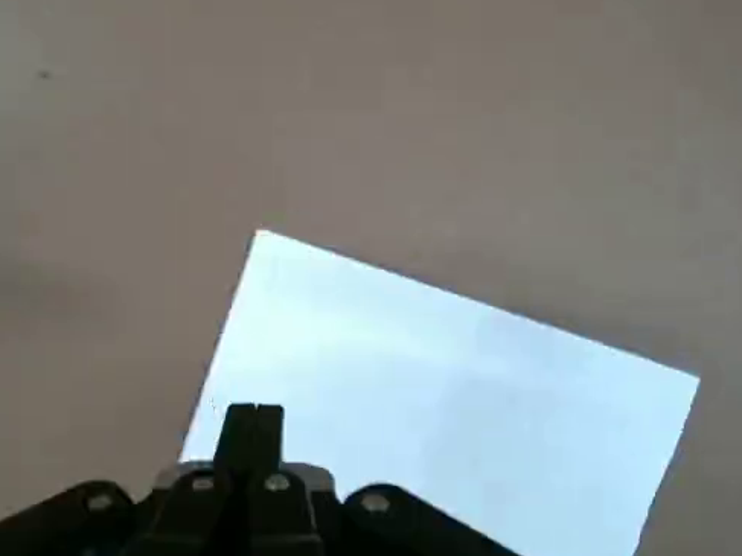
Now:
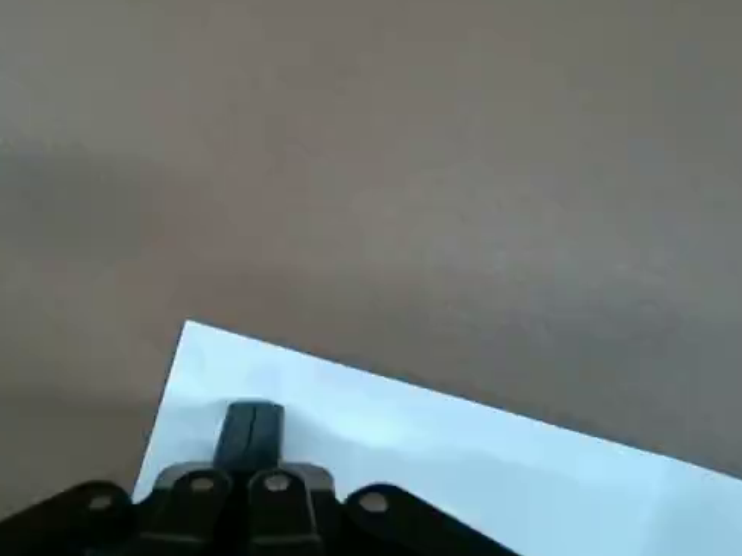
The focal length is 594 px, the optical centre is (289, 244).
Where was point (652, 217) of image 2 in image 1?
[484, 191]
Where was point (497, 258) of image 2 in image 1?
[406, 208]
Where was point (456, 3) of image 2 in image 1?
[392, 82]
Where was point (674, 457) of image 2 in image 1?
[488, 309]
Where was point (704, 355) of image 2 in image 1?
[506, 260]
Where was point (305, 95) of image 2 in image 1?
[316, 125]
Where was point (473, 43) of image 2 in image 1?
[399, 102]
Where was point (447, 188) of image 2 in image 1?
[383, 173]
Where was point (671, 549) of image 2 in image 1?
[483, 353]
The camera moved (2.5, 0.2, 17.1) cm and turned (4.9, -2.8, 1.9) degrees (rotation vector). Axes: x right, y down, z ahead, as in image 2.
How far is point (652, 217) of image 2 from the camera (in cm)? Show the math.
Same point in image 1: (484, 191)
Lens distortion: small
Without the rotation = (484, 191) rotated by (-4.9, 2.8, -1.9) degrees = (515, 234)
Shift in x = 515 - 652 = -137 px
Pixels from centre = 515 - 289 = 226 px
Depth = (focal length × move right - pixels from centre × move ahead) / shift = (594 × 2.5 - 226 × 17.1) / (-137) = (1485 - 3864.6) / (-137) = -2379.6 / (-137) = 17.4 cm
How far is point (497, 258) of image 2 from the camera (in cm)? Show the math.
Same point in image 1: (406, 208)
Lens distortion: small
Without the rotation = (406, 208) rotated by (-4.9, 2.8, -1.9) degrees = (436, 254)
Shift in x = 436 - 497 = -61 px
Pixels from centre = 436 - 289 = 147 px
Depth = (focal length × move right - pixels from centre × move ahead) / shift = (594 × 2.5 - 147 × 17.1) / (-61) = (1485 - 2513.7) / (-61) = -1028.7 / (-61) = 16.9 cm
